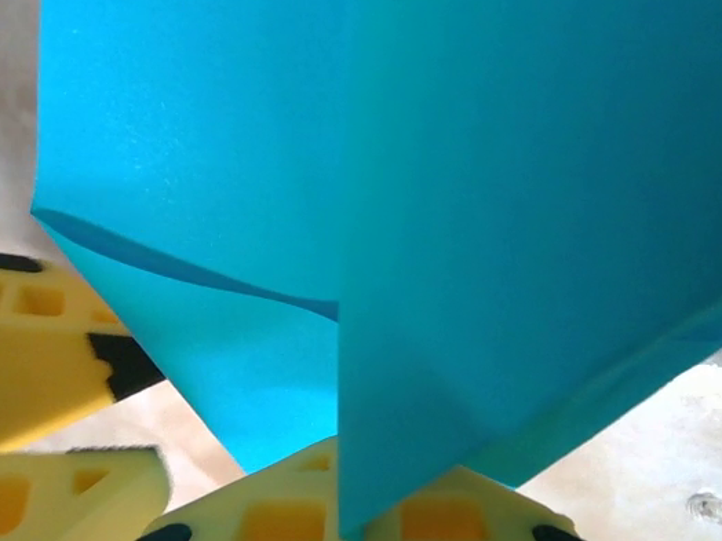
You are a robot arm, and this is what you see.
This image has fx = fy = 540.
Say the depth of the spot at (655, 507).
111 millimeters
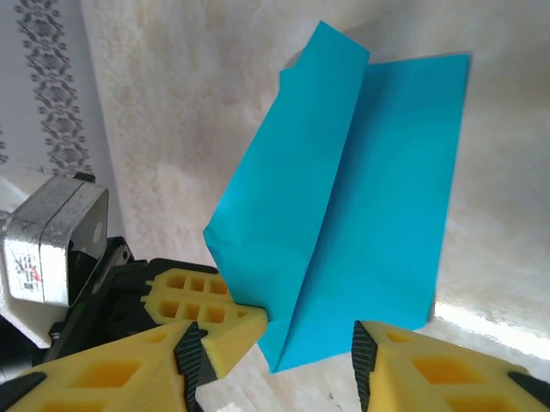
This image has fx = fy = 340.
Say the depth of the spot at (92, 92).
686 millimeters
